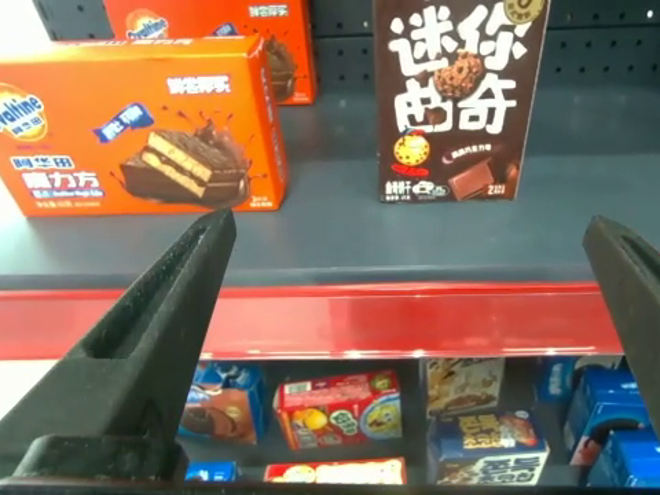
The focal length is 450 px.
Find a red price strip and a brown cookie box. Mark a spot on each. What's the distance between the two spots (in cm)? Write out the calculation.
Red price strip: at (388, 316), depth ≈ 24.9 cm
Brown cookie box: at (464, 98), depth ≈ 25.1 cm
Gap in the image plane ≈ 12.9 cm
Depth gap = 25.1 − 24.9 = 0.2 cm
Total distance = √(gap in the image plane² + depth gap²) = √(12.9² + 0.2²) = 12.9 cm
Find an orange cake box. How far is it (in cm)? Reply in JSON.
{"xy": [142, 132], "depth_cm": 27.1}
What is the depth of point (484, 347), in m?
0.255
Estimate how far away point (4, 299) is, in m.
0.257
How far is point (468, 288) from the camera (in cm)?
24.1
